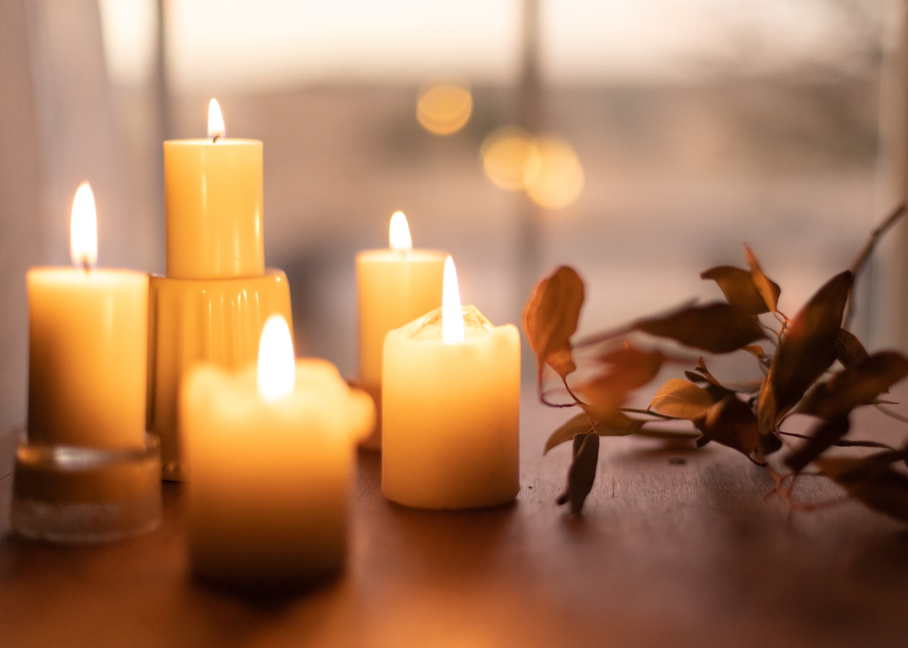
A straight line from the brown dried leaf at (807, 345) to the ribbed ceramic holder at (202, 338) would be 11.8 in long.
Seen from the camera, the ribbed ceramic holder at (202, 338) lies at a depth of 28.4 in.
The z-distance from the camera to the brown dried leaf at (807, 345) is 25.3 in.
